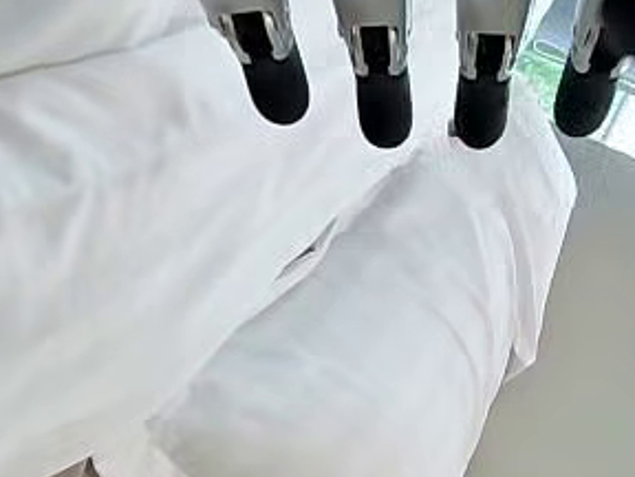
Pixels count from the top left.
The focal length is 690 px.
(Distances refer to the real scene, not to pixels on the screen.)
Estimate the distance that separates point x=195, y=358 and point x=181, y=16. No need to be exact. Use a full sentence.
The vector from point x=195, y=358 to point x=181, y=16 has a length of 24 cm.
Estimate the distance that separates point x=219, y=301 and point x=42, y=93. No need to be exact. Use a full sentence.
The vector from point x=219, y=301 to point x=42, y=93 has a length of 21 cm.
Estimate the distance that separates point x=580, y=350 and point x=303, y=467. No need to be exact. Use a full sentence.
The vector from point x=580, y=350 to point x=303, y=467 has a length of 62 cm.
